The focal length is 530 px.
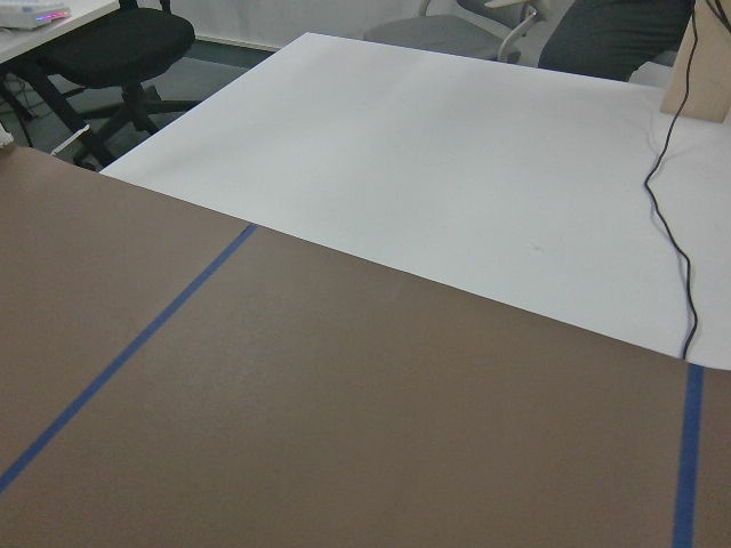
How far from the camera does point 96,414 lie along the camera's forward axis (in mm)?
391

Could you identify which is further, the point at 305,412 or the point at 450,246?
the point at 450,246

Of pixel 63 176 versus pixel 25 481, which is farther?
pixel 63 176

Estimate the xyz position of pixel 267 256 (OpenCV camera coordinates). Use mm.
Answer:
(-93, -20, 502)

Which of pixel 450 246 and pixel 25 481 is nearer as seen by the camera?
pixel 25 481

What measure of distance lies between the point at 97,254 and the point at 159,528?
0.948 feet

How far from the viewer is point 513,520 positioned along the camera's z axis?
0.32 m

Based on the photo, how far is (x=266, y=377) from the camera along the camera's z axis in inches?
15.98

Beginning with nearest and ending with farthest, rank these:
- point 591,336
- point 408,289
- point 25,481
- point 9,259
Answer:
point 25,481 < point 591,336 < point 408,289 < point 9,259

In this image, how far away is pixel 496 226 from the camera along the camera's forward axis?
2.227 ft

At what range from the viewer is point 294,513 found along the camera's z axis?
0.33 metres

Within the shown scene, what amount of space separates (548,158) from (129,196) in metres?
0.57

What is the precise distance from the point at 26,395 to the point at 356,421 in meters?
0.26

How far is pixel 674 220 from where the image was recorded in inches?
26.44

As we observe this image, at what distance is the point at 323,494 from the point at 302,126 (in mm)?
670

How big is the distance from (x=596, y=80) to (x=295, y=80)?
550mm

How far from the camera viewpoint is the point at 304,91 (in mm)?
966

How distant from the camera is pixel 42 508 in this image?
0.34 meters

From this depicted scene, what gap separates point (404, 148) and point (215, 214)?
36.4cm

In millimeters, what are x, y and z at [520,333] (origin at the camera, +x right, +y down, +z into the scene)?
(123, 45, 423)

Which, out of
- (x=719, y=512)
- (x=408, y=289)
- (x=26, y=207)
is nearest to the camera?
(x=719, y=512)

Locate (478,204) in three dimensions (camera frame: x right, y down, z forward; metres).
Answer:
(0.150, -0.097, 0.713)

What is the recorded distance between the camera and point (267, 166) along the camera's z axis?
797mm
